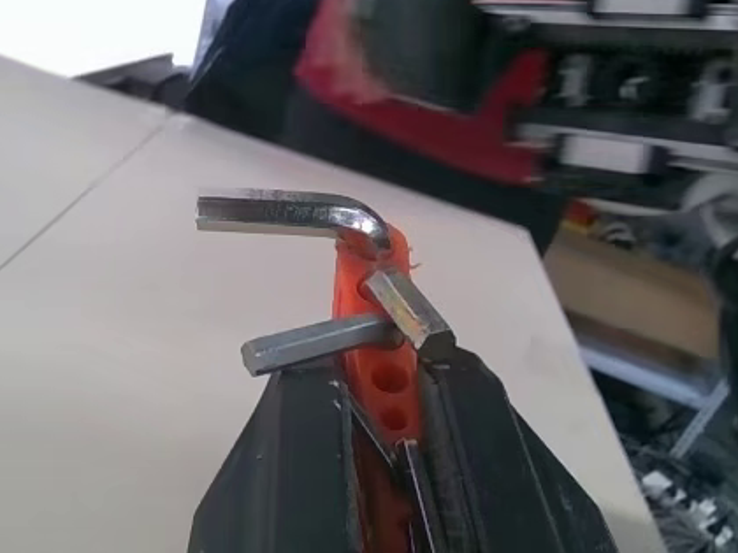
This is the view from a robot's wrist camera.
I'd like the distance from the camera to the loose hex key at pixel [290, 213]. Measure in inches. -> 3.8 inches
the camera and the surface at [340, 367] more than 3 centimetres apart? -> yes
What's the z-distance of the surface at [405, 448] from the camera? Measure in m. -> 0.077 metres
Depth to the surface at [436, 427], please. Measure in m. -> 0.075 metres
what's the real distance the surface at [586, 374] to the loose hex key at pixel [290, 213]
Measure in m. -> 0.453 metres
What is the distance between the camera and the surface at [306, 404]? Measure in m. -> 0.075 metres
